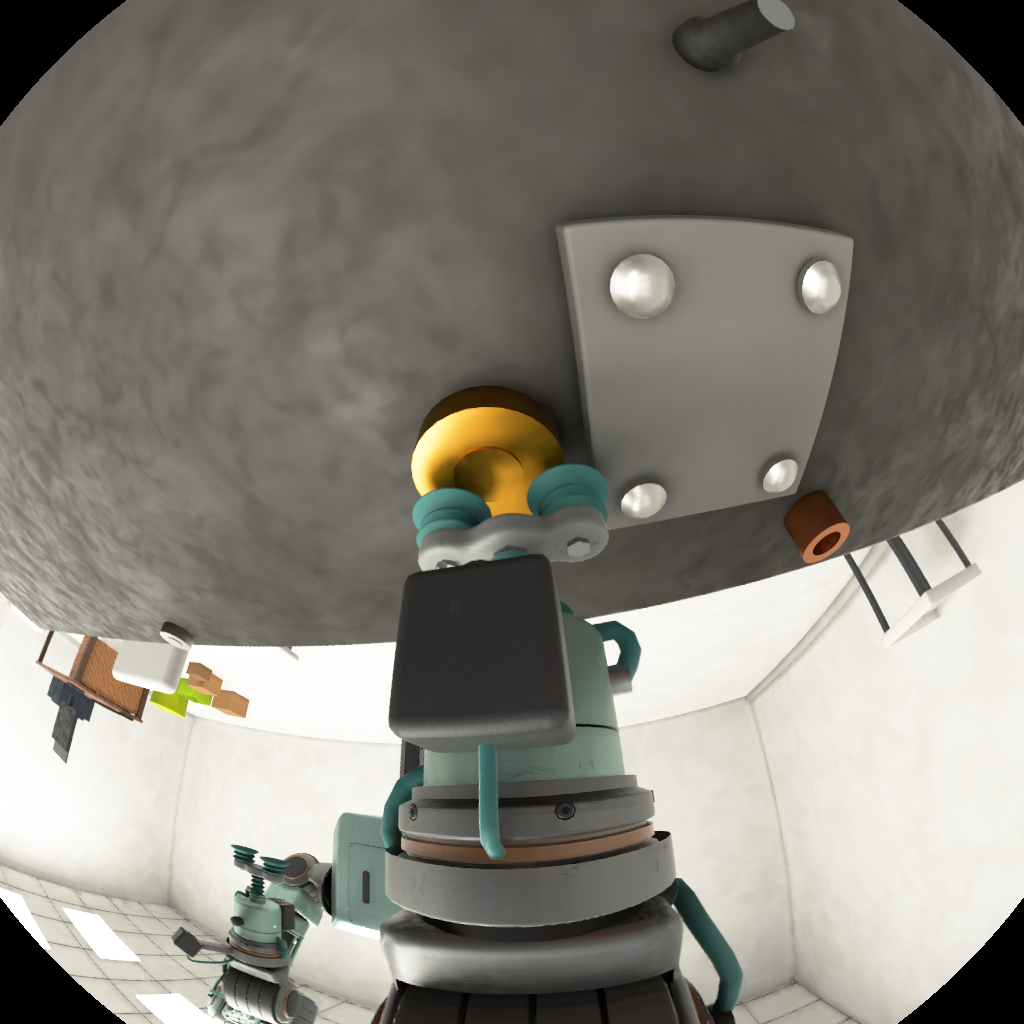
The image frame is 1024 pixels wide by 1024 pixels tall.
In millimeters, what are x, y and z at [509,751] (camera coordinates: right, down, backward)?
(-1, 49, -69)

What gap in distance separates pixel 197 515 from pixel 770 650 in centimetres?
356.8

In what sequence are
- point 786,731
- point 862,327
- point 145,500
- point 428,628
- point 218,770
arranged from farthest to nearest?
1. point 218,770
2. point 786,731
3. point 145,500
4. point 862,327
5. point 428,628

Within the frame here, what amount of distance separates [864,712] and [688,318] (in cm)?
321.9

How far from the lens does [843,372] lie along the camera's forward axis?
0.139 m

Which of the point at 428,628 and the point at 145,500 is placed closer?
the point at 428,628

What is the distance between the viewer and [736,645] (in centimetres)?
236.6

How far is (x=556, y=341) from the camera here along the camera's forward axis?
0.450 ft

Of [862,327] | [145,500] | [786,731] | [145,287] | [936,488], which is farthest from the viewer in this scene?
[786,731]

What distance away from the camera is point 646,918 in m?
0.041

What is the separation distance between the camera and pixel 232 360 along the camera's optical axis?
128mm

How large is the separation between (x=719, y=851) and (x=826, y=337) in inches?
191.53

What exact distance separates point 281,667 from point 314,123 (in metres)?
3.075

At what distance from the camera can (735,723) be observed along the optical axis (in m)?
3.514

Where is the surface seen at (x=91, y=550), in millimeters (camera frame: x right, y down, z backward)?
(-413, 38, -215)

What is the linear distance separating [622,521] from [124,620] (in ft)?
2.002

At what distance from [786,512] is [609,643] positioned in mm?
2049

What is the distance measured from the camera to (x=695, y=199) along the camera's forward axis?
9.4cm

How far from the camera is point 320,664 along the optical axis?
2243mm

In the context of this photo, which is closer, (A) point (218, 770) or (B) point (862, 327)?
(B) point (862, 327)

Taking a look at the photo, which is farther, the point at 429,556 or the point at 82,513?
the point at 82,513

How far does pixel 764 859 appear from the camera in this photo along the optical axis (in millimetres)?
2272

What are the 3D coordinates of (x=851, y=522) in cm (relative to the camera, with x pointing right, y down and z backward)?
(27.5, 0.9, -22.8)
